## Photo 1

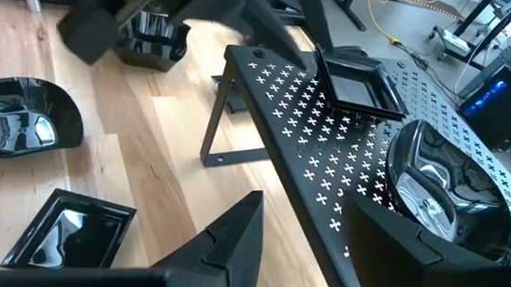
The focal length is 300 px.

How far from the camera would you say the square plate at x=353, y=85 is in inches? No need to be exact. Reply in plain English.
I'd say 9 inches.
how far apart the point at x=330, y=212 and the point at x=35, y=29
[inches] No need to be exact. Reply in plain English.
That's roughly 16 inches.
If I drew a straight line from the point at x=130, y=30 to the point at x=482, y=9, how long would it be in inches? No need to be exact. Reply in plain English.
Straight line: 157 inches.
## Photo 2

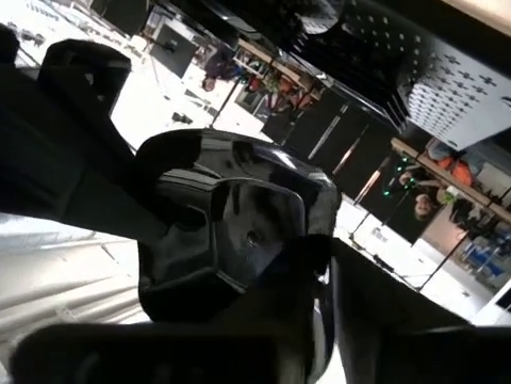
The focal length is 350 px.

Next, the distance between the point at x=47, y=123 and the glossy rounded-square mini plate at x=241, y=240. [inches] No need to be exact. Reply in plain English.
Just about 3 inches.
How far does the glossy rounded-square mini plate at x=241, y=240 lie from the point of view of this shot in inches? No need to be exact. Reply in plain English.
The camera is 5 inches from the glossy rounded-square mini plate at x=241, y=240.
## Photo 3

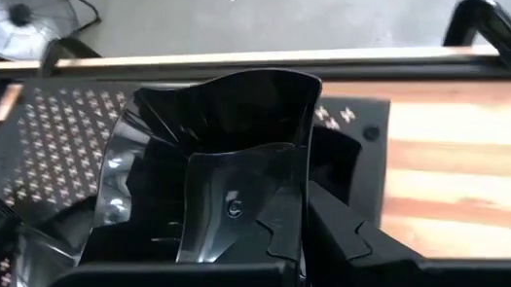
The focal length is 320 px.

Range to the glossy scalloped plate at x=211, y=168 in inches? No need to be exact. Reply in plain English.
I'd estimate 6 inches.
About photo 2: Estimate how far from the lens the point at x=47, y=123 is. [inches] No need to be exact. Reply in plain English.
Roughly 5 inches from the viewpoint.
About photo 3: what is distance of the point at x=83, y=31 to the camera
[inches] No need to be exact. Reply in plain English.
About 76 inches.
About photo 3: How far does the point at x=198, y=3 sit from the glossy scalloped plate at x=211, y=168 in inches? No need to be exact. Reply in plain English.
Estimated: 70 inches.
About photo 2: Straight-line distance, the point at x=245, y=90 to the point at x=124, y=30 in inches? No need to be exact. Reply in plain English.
roughly 61 inches
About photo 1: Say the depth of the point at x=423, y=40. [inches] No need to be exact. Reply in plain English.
126 inches from the camera.
